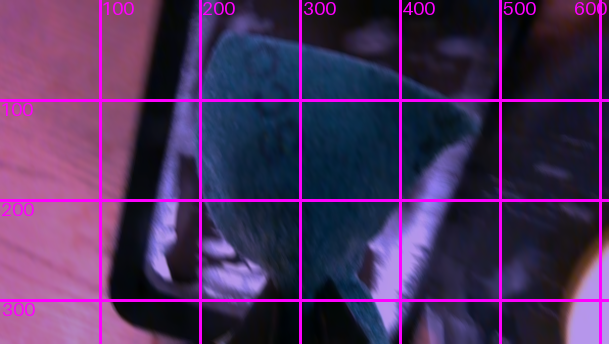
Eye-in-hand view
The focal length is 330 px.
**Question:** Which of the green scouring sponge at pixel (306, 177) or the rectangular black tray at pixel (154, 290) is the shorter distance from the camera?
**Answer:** the green scouring sponge

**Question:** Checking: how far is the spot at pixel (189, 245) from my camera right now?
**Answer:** 22.6 cm

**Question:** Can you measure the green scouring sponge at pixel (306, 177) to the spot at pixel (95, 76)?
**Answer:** 20.5 cm

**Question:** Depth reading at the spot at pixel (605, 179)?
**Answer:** 19.7 cm

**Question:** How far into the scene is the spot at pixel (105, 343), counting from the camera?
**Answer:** 25.1 cm

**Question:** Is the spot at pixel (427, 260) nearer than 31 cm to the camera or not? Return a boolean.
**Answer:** true

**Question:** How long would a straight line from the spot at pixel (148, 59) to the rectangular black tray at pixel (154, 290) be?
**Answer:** 15.5 cm

